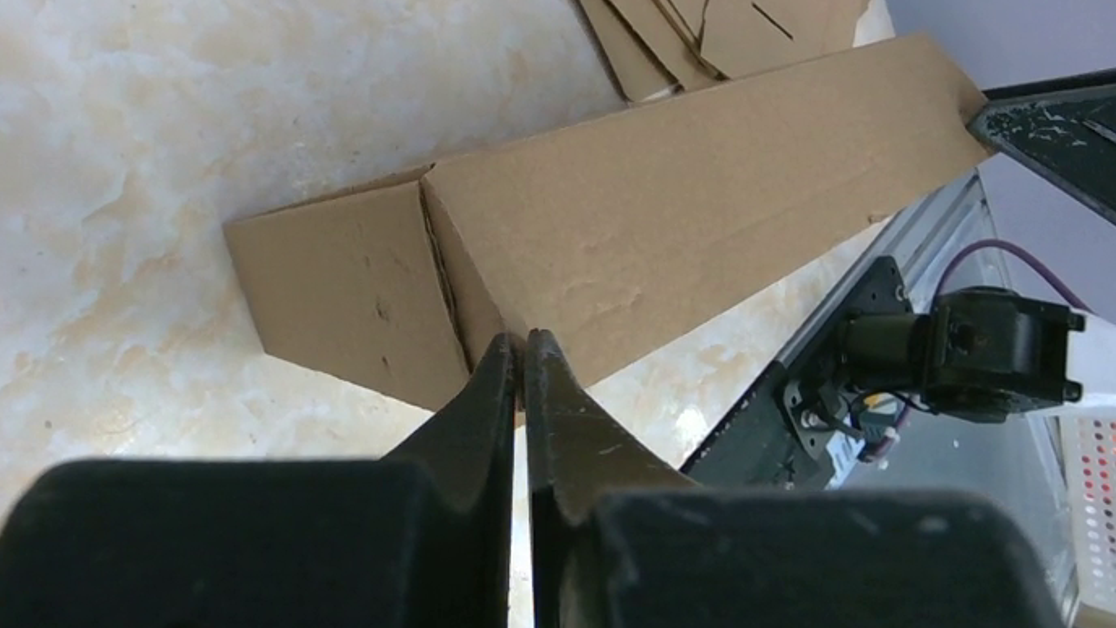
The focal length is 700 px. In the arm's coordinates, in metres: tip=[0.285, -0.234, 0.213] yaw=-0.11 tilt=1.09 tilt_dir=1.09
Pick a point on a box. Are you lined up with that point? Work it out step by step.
Box: at (600, 231)
Spot straight below the gripper: (411, 343)
Error right in the picture ~ 0.031 m
Error up in the picture ~ 0.029 m
Picture right, in the arm's axes = (cos(yaw), sin(yaw)) = (cos(-0.11), sin(-0.11)) = (0.994, -0.110)
Picture up, in the arm's axes = (-sin(yaw), cos(yaw)) = (0.110, 0.994)
Move = error right * picture right + error up * picture up = 0.031 * (0.994, -0.110) + 0.029 * (0.110, 0.994) = (0.034, 0.025) m
Goal = tip + move = (0.285, -0.234) + (0.034, 0.025) = (0.319, -0.209) m
Length of the move = sqrt(0.034**2 + 0.025**2) = 0.042 m
Lined up (within 0.02 m)? 0.042 >= 0.02, so no
